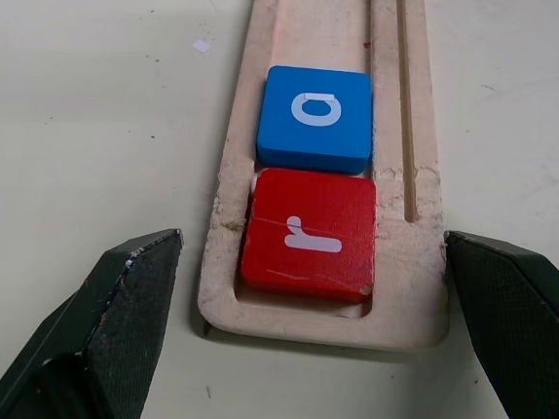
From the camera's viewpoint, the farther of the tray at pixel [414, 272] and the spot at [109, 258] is the tray at pixel [414, 272].
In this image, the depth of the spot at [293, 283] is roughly 9.0 cm.
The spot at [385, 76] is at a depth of 13.1 cm.
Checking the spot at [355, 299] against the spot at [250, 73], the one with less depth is the spot at [355, 299].
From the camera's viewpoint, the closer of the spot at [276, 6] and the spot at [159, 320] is the spot at [159, 320].
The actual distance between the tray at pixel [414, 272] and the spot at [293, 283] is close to 3.2 cm.
